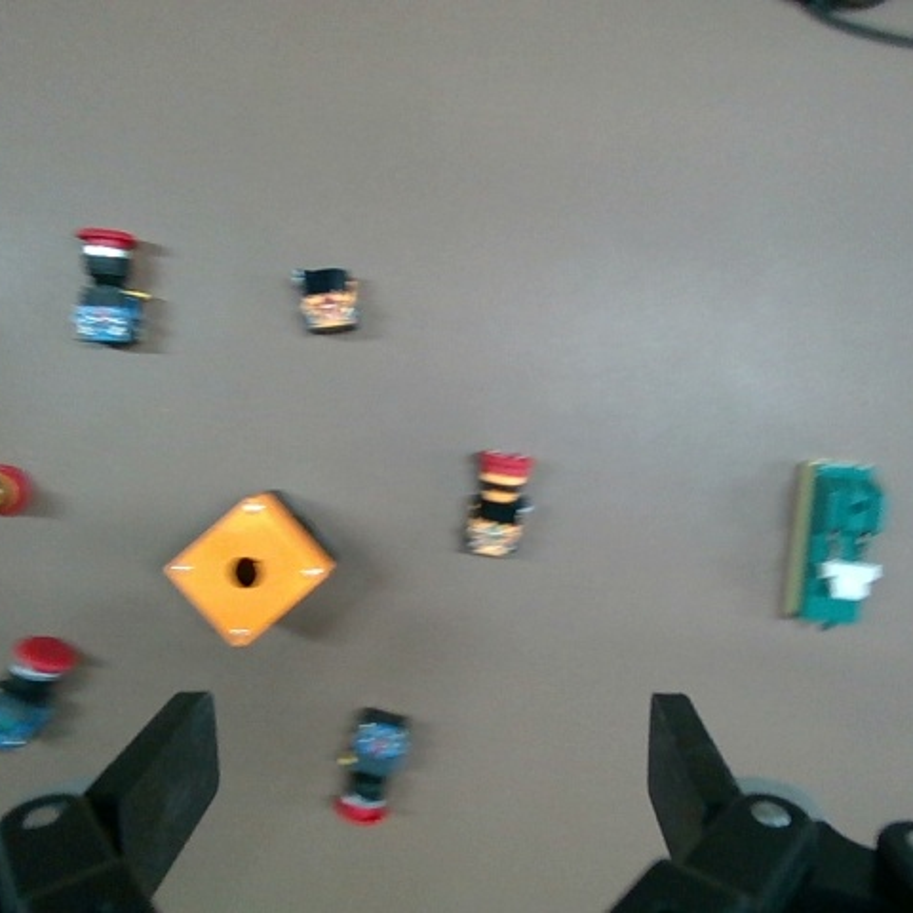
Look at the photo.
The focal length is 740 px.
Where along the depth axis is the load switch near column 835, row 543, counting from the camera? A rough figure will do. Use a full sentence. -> The load switch near column 835, row 543 has a depth from the camera of 54 centimeters.
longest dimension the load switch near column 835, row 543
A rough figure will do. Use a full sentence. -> End to end, the load switch near column 835, row 543 spans about 12 centimeters.
